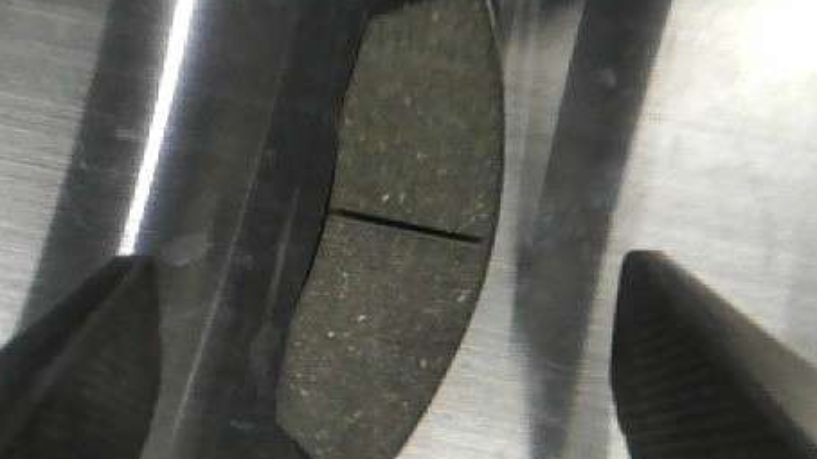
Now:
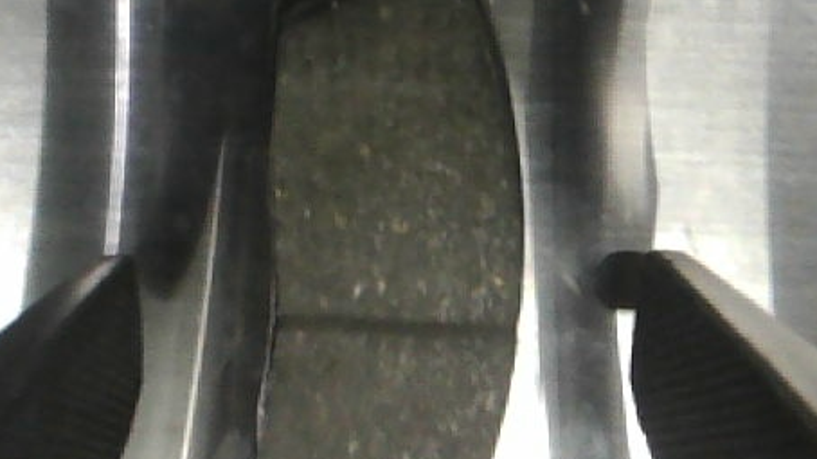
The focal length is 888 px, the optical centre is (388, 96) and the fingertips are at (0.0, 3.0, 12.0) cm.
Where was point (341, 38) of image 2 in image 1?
[405, 27]
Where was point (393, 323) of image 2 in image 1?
[405, 225]
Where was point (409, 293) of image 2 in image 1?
[419, 205]
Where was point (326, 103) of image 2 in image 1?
[389, 66]
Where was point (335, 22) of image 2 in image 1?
[404, 16]
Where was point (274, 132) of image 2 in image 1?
[352, 80]
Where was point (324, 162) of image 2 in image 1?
[380, 105]
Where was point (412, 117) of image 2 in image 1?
[441, 83]
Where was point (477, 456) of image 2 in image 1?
[450, 339]
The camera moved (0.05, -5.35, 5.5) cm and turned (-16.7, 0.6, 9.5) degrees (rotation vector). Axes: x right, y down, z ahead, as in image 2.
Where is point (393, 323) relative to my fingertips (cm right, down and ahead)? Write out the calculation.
In image 1: (405, 225)
Lens distortion: small
With the camera's turn undone = (405, 225) rotated by (16.7, -0.6, -9.5) degrees = (395, -38)
Shift in y = -38 - 323 = -361 px
Pixels from centre = -38 - 96 = -134 px
Depth = (focal length * move down - pixels from centre * move ahead) / shift = (888 * (-5.35) - (-134) * 5.5) / (-361) = (-4750.8 - (-737)) / (-361) = -4013.8 / (-361) = 11.1 cm
Right of the camera = (x - centre x) * depth / focal length = (393 - 388) * 11.1 / 888 = 0.1 cm
Down from the camera = (y - centre y) * depth / focal length = (323 - 96) * 11.1 / 888 = 2.8 cm
From the fingertips = (right, down, depth) - fingertips = (0.1, 2.8, 11.1) - (0.0, 3.0, 12.0) = (0.1, -0.2, -0.9) cm
Between the fingers? yes
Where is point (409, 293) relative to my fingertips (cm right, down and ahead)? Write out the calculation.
In image 1: (419, 205)
Lens distortion: small
With the camera's turn undone = (419, 205) rotated by (16.7, -0.6, -9.5) degrees = (406, -61)
Shift in y = -61 - 293 = -354 px
Pixels from centre = -61 - 96 = -157 px
Depth = (focal length * move down - pixels from centre * move ahead) / shift = (888 * (-5.35) - (-157) * 5.5) / (-354) = (-4750.8 - (-863.5)) / (-354) = -3887.3 / (-354) = 11.0 cm
Right of the camera = (x - centre x) * depth / focal length = (409 - 388) * 11.0 / 888 = 0.3 cm
Down from the camera = (y - centre y) * depth / focal length = (293 - 96) * 11.0 / 888 = 2.4 cm
From the fingertips = (right, down, depth) - fingertips = (0.3, 2.4, 11.0) - (0.0, 3.0, 12.0) = (0.3, -0.6, -1.0) cm
Between the fingers? yes
